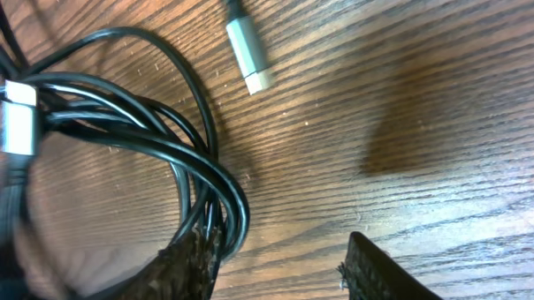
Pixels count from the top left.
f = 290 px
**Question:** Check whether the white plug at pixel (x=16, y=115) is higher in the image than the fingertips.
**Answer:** Yes

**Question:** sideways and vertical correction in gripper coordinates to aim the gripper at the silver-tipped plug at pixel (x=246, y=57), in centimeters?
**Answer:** Left: 1.4 cm and up: 5.3 cm

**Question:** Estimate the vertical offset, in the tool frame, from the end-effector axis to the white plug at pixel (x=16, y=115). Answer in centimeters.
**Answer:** Up: 3.4 cm

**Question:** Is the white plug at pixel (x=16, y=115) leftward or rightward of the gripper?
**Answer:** Left

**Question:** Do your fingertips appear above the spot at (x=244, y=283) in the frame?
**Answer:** Yes

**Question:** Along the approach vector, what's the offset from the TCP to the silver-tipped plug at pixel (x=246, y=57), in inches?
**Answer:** 1.9 in

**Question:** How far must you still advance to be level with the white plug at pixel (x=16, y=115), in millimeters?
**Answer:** 32 mm

